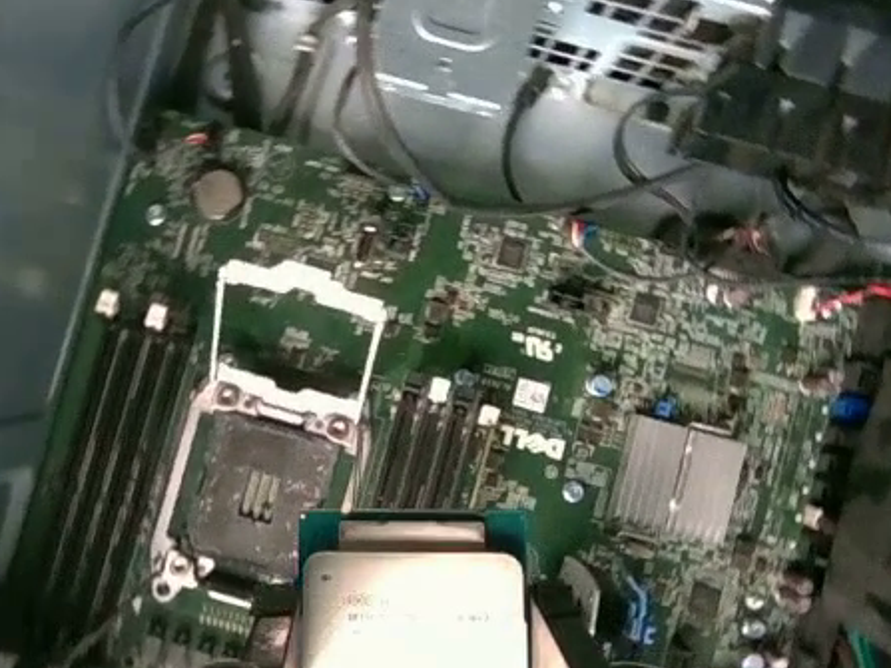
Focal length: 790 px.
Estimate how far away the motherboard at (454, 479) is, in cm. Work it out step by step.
Physical size ≈ 30.4 cm
Opposite edges: (64, 384), (794, 563)
Size in the image = √((794 - 64)² + (563 - 384)²) = 752 px
Depth = focal length · physical size / size in the image = 790 · 30.4 / 752 = 31.9 cm
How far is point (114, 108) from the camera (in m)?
0.297
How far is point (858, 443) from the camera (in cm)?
29.1
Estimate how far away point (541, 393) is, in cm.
32.0
